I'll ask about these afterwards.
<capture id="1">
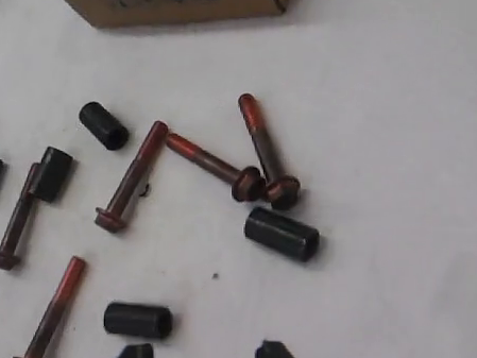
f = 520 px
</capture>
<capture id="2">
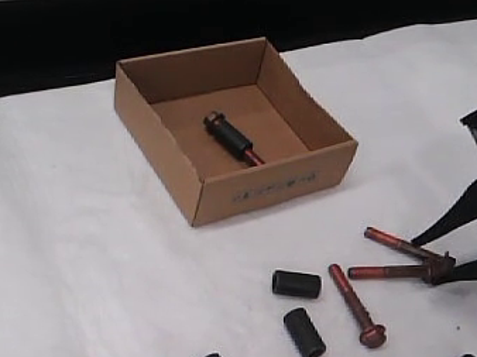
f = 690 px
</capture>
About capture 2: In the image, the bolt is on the right.
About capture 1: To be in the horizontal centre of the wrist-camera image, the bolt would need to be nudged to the right.
